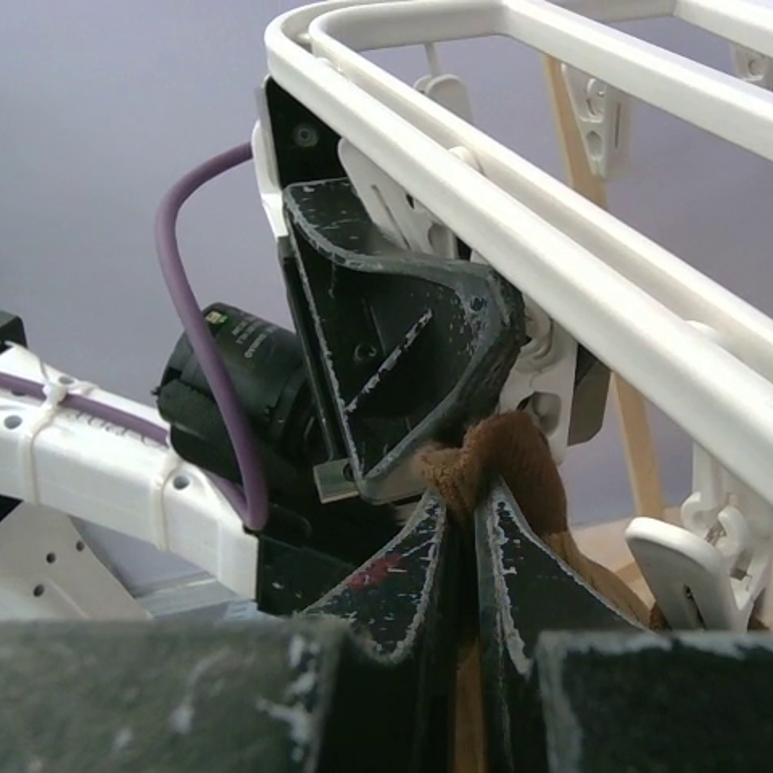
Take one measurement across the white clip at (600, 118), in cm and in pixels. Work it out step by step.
Actual size ≈ 2.2 cm
Edges: (576, 125), (629, 111)
Size in the image = sqrt((629 - 576)^2 + (125 - 111)^2) = 55 px
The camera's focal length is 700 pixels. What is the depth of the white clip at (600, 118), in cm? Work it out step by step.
Depth = focal length * actual size / size in the image = 700 * 2.2 / 55 = 28.0 cm
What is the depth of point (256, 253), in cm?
64.2
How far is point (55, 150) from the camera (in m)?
0.588
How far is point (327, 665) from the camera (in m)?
0.033
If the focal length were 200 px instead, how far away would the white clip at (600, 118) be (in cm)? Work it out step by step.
Depth = focal length * actual size / size in the image = 200 * 2.2 / 55 = 8.0 cm
